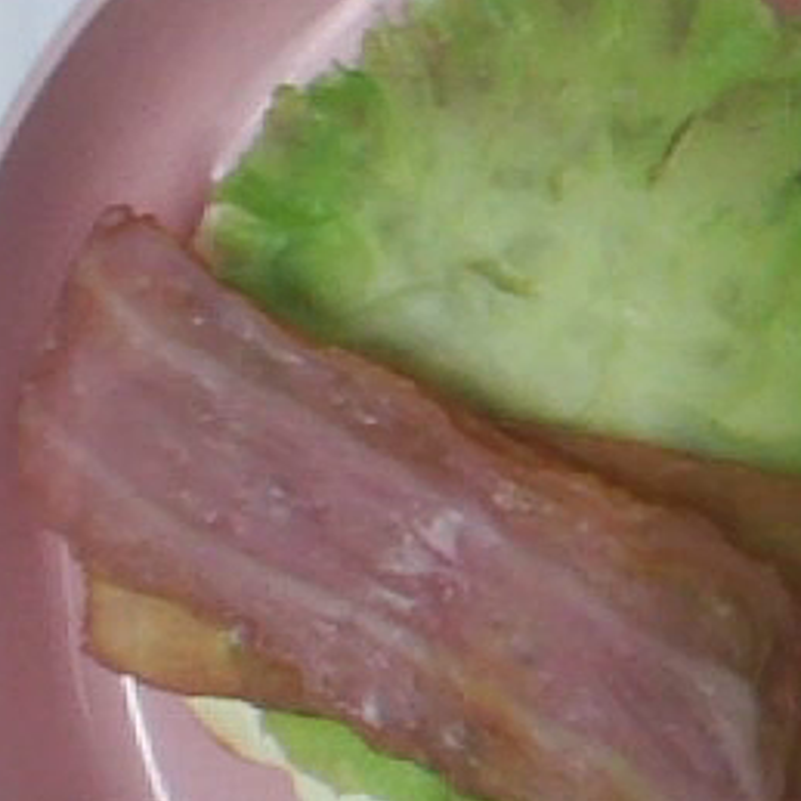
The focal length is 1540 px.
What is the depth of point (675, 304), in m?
0.178
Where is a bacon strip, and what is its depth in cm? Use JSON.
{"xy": [548, 635], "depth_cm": 18.5}
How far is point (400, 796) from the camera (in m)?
0.204
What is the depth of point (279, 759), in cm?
21.7
